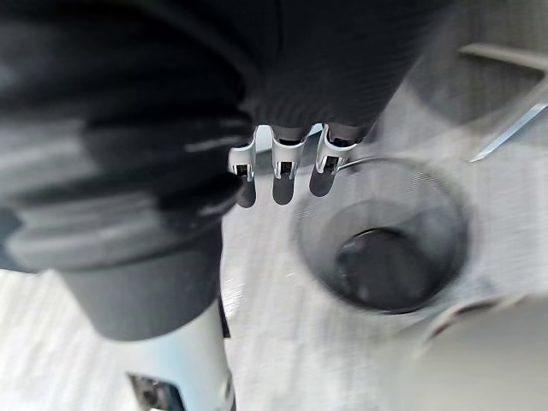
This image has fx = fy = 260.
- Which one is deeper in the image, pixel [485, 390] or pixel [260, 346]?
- Pixel [260, 346].
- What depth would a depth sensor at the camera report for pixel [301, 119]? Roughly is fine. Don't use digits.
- Three inches.
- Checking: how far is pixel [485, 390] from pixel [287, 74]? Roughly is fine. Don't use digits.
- Eight inches.
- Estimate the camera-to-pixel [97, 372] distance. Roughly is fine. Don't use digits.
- Thirty inches.
